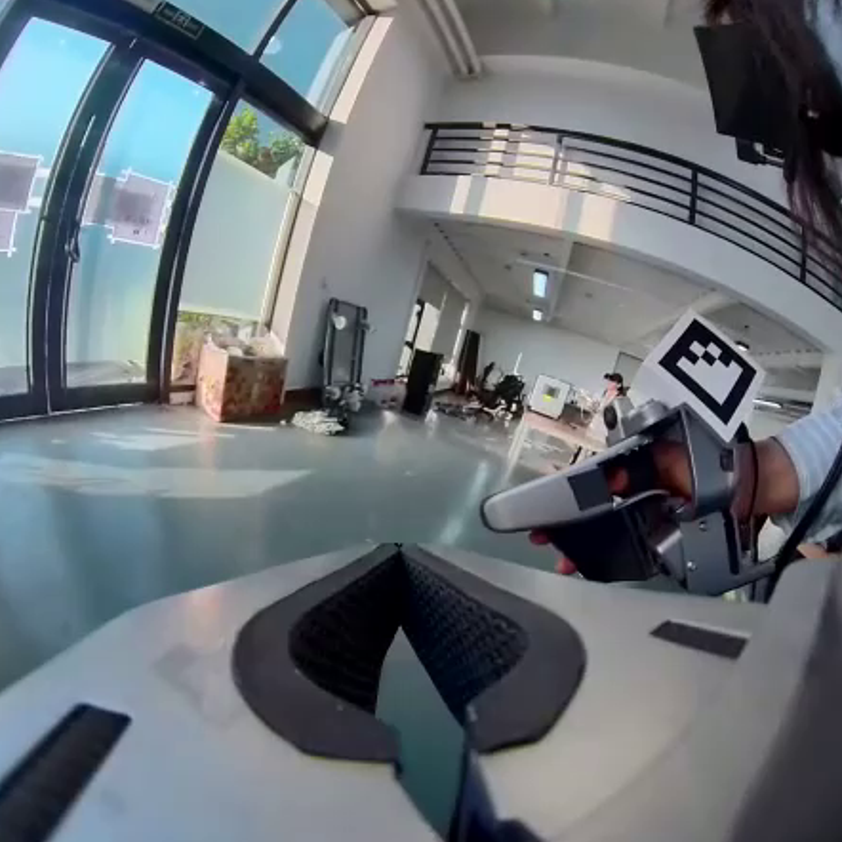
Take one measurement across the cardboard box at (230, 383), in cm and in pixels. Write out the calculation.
True size ≈ 68.6 cm
Endpoints: (197, 380), (283, 390)
Size in the image = √((283 − 197)² + (390 − 380)²) = 87 px
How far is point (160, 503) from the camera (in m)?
1.01
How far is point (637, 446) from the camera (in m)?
0.12
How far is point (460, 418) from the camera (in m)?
4.44
